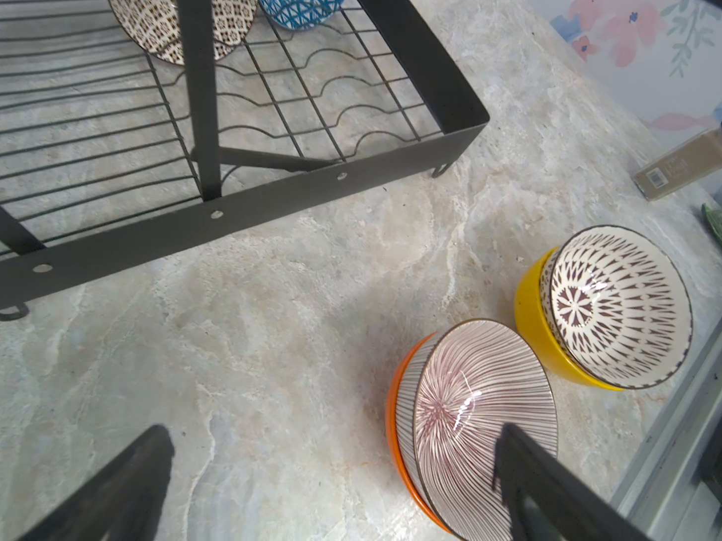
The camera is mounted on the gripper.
- From which side should air be blown at the white lattice bowl near (x=614, y=306) to move it away from the photo's middle, right or left?
= left
- Would turning the camera to the left make the white lattice bowl near (x=614, y=306) drift toward the edge of the frame?
= yes
- For a person standing where the camera is and facing the same way, which hand, left or right, is farther from the yellow bowl near (x=531, y=306)?
= left
